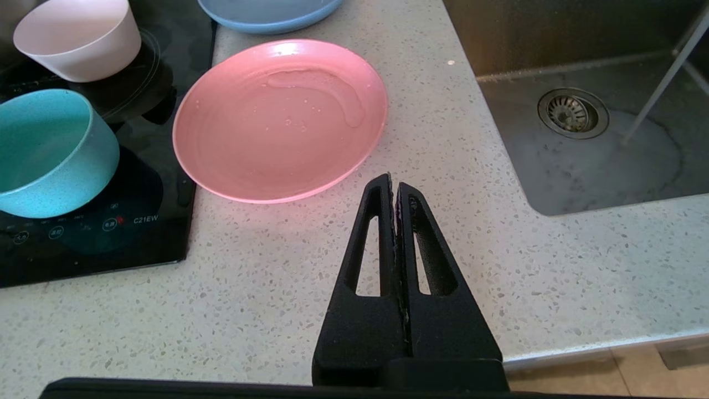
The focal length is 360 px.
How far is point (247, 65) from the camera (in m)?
0.40
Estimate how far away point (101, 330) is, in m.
0.28
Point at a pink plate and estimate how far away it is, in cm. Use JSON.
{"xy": [279, 118], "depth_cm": 37.0}
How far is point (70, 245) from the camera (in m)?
0.31
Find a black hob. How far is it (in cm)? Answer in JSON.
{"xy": [83, 243], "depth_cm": 31.1}
